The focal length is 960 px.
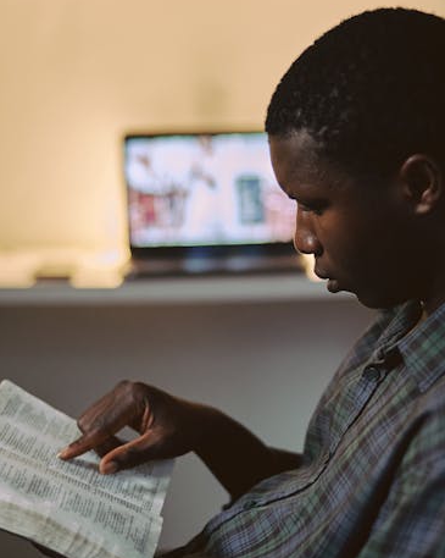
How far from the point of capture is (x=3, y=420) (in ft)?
3.54

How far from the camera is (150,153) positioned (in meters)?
1.98

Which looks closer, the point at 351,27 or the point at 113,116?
the point at 351,27

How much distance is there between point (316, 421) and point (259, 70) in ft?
3.54

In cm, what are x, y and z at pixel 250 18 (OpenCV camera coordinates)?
(6, -55, 204)

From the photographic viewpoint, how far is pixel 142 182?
6.44ft

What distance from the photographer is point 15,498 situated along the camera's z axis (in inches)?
36.6

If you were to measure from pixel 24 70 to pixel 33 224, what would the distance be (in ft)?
1.08

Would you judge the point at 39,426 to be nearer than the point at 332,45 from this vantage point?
No

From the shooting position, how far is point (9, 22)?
2047 mm

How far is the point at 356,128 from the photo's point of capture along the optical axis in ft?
2.75

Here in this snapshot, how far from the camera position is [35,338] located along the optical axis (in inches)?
84.8

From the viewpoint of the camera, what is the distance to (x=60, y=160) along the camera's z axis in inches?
83.0

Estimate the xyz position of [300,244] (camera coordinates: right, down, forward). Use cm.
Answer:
(8, -3, 96)

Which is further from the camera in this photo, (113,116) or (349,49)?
(113,116)

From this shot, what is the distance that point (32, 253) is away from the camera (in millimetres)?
2094

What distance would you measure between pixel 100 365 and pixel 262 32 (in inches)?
31.8

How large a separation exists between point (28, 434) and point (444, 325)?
0.49 m

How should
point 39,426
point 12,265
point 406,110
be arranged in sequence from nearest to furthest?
point 406,110, point 39,426, point 12,265

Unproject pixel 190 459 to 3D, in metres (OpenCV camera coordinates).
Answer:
(-0.07, 0.42, 2.20)

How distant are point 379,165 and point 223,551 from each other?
0.48 metres

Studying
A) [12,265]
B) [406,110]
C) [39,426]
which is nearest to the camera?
[406,110]

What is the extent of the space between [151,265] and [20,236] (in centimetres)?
39
